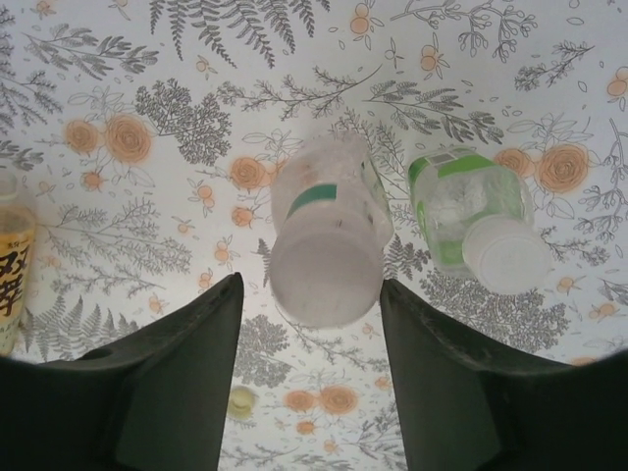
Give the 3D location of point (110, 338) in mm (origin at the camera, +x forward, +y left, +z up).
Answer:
(407, 218, -111)

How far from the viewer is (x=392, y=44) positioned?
0.285 m

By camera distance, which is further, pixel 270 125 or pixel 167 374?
pixel 270 125

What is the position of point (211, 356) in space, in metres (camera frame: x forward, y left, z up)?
(0.104, 0.028, -0.033)

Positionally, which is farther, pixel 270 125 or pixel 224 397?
pixel 270 125

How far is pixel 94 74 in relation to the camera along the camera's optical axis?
312 mm

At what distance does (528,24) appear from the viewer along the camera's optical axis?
27.3 centimetres

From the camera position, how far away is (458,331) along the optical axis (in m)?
0.091

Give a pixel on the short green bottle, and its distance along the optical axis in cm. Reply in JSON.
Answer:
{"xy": [461, 210], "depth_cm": 19.8}

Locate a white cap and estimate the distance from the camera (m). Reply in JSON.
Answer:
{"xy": [505, 255], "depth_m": 0.168}

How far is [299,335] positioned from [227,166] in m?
0.178

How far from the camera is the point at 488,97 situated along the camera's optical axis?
29.2 centimetres

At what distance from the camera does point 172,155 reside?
33.0 centimetres

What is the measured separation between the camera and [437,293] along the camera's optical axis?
0.355m

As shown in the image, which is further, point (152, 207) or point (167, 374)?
point (152, 207)

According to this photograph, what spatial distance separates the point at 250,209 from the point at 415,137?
152 millimetres

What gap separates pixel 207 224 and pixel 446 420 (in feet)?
0.999

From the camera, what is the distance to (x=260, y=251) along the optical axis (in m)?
0.355

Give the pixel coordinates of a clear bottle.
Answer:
(329, 201)

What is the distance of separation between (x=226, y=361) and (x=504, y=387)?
3.54 inches
